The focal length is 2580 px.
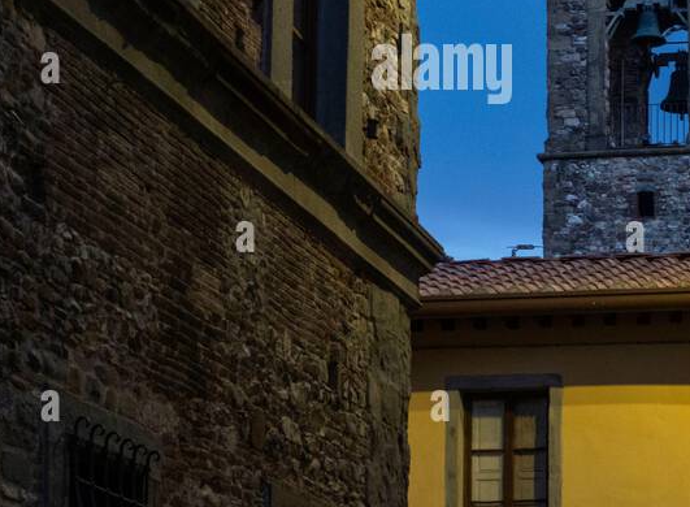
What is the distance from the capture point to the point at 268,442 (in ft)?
46.2

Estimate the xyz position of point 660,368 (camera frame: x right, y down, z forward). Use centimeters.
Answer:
(288, 105, 2349)

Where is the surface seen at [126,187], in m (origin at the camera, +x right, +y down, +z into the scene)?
(-0.99, -0.30, 11.75)

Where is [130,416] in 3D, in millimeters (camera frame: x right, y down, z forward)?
(-976, 742, 11836)

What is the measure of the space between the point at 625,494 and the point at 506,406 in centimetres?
139

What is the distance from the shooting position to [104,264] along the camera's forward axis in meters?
11.4

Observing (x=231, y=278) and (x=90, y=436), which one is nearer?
(x=90, y=436)

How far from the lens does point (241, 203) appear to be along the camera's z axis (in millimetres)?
13572

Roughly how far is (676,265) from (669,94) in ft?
79.0

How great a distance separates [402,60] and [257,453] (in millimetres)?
4216

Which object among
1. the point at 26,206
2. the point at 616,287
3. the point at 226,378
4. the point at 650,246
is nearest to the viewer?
the point at 26,206

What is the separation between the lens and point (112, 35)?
11467 mm

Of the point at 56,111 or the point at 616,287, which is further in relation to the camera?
the point at 616,287

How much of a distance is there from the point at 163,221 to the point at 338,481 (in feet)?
12.5

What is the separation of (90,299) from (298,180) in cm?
345

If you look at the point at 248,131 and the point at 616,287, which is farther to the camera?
the point at 616,287

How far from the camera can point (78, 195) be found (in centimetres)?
1115

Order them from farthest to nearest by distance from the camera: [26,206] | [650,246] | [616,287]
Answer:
[650,246], [616,287], [26,206]

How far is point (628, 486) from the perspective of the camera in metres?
23.3

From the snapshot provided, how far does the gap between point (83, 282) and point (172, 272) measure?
1230mm

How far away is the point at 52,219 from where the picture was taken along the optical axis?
1086 cm

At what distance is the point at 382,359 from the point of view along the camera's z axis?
54.8 ft

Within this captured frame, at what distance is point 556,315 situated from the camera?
77.1ft
